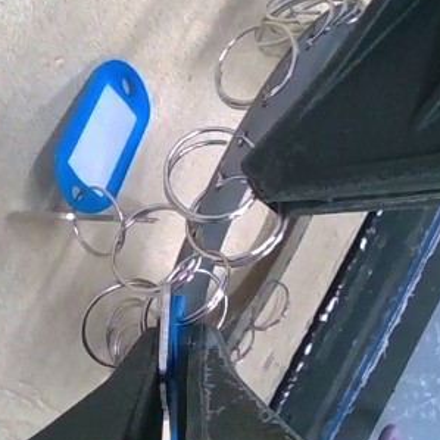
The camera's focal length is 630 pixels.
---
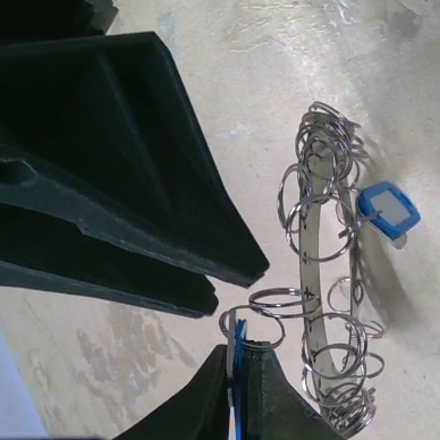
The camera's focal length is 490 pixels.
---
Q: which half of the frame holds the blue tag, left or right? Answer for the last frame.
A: right
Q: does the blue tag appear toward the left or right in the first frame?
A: left
